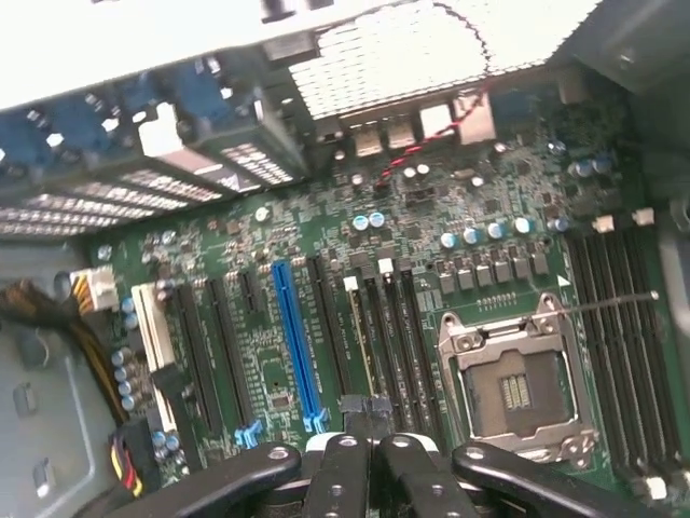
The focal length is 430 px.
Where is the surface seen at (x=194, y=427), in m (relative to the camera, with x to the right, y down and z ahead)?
(-0.091, 0.099, 0.257)

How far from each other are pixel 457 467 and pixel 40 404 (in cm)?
21.1

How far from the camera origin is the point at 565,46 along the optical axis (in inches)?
7.19

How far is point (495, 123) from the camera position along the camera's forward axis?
23.5 centimetres

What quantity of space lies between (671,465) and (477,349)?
120mm

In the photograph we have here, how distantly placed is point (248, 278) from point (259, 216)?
3.7cm

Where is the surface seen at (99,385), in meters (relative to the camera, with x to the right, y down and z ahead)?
(-0.146, 0.073, 0.252)

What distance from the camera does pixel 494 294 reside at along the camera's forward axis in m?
0.240

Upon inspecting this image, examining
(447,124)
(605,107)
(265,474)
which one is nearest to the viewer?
(265,474)

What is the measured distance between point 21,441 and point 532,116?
1.004 ft

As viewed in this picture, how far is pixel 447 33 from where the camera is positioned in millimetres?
147

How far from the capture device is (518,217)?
0.779ft

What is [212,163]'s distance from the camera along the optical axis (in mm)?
170

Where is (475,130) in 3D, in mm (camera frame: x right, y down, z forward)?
(65, -66, 209)

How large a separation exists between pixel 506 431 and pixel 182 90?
0.232m

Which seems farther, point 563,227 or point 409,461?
point 563,227

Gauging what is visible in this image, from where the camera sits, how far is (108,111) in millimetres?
133

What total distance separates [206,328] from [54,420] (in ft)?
0.286

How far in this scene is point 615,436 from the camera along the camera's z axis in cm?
23.5

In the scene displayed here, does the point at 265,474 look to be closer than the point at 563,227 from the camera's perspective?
Yes

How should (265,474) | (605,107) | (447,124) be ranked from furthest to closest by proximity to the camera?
1. (605,107)
2. (447,124)
3. (265,474)

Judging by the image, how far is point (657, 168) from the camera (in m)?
0.222
